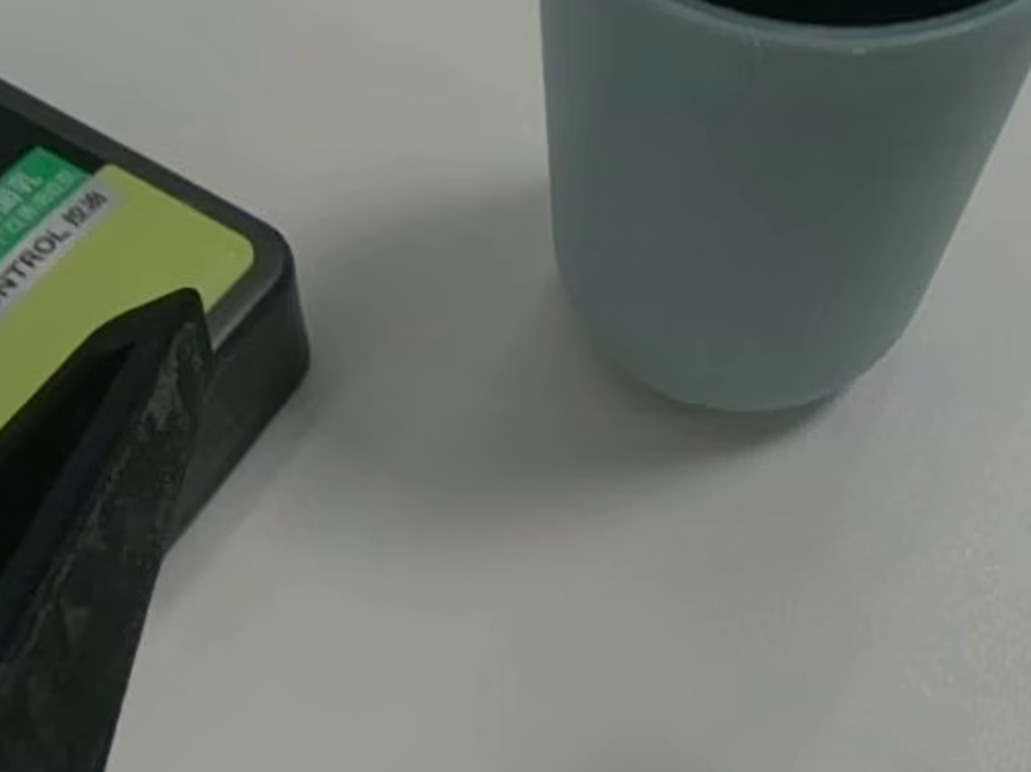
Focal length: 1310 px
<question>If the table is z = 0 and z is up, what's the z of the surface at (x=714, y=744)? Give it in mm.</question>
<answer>0 mm.</answer>
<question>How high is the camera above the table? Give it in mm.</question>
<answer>215 mm.</answer>
